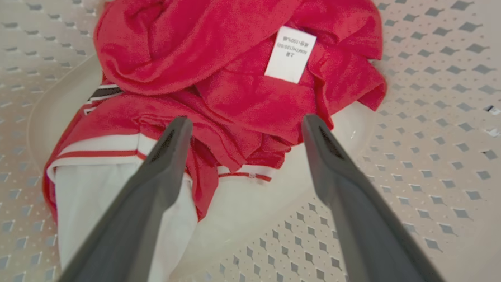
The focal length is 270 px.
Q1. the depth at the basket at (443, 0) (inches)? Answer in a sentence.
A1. The distance between the lens and the basket at (443, 0) is 5.5 in.

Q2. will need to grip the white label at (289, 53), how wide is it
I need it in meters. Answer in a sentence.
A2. The breadth of the white label at (289, 53) is about 0.024 m.

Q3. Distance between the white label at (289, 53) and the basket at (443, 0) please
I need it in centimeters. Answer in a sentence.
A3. From the white label at (289, 53) to the basket at (443, 0) it is 8.5 cm.

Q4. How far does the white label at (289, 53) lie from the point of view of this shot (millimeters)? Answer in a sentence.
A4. The white label at (289, 53) appears at a camera distance of 175 mm.

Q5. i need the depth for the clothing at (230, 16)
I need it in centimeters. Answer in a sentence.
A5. In this image, the depth of the clothing at (230, 16) is roughly 15.8 cm.

